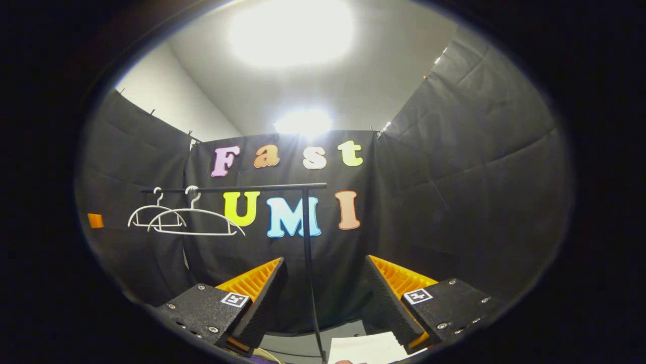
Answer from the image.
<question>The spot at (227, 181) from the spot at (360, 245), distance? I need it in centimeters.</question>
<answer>Looks like 116.9 centimeters.</answer>
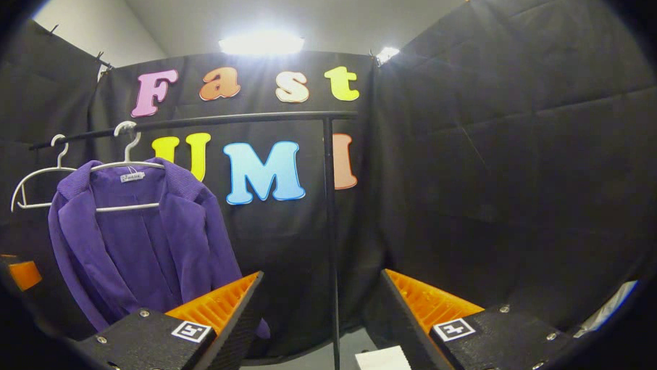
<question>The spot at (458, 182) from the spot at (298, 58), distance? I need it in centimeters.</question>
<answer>Looks like 112.0 centimeters.</answer>
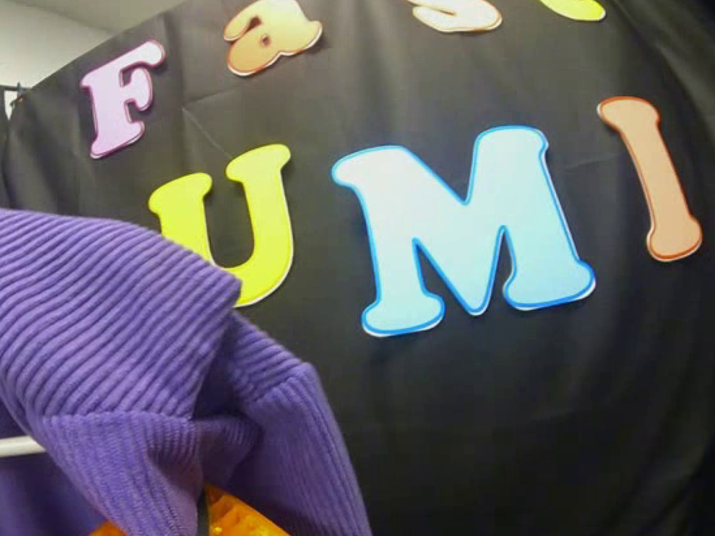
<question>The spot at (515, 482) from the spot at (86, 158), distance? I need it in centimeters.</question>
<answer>Looks like 118.4 centimeters.</answer>
